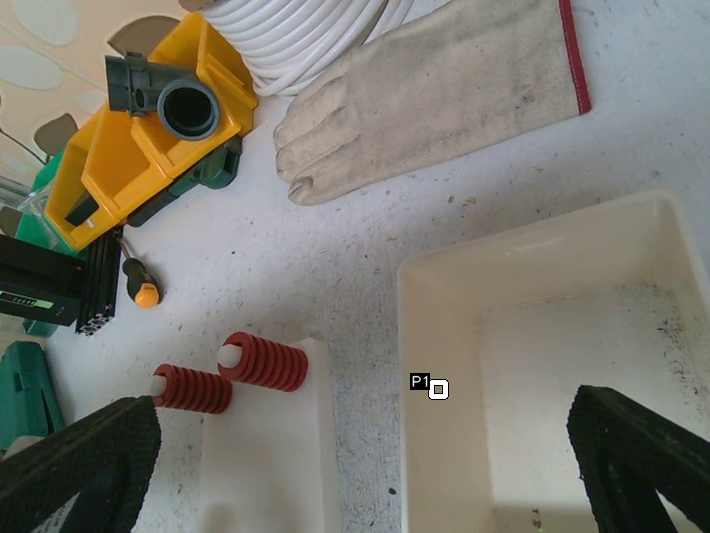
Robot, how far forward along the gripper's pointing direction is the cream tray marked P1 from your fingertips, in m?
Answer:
approximately 0.078 m
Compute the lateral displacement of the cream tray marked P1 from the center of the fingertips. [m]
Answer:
right: 0.037 m
